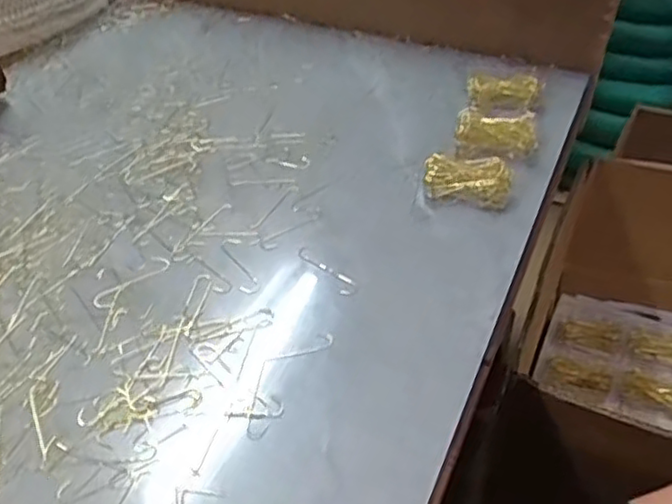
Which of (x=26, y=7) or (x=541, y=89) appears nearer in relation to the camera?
(x=541, y=89)

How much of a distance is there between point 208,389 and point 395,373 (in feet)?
0.40

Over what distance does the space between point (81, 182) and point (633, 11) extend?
115.8 cm

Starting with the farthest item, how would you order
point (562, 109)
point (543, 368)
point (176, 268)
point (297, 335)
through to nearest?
point (543, 368) > point (562, 109) > point (176, 268) > point (297, 335)

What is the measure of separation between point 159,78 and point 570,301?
0.56 metres

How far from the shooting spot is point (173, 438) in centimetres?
41.8

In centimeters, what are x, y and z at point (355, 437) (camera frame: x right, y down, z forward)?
(1.2, 11.2, 42.1)

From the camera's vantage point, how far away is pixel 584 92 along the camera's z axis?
0.73 metres

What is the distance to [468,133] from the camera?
62.4cm

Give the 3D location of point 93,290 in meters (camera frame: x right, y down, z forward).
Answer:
(-0.179, 0.028, 0.513)

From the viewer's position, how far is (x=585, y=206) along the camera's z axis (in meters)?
0.78

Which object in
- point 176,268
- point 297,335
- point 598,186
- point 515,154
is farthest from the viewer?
point 598,186

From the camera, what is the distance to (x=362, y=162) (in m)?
0.63

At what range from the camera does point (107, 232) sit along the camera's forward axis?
561 millimetres

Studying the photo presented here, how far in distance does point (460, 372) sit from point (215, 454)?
0.17m

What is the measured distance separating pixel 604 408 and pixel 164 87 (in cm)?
61.1

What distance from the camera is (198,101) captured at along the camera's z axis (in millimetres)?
714

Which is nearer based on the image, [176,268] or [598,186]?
[176,268]

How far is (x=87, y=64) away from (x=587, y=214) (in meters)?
0.59

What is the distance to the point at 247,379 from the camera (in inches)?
17.76

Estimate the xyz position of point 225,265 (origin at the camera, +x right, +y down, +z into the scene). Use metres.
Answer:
(-0.084, 0.010, 0.528)

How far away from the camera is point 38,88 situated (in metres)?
0.75

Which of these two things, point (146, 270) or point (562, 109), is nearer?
point (146, 270)
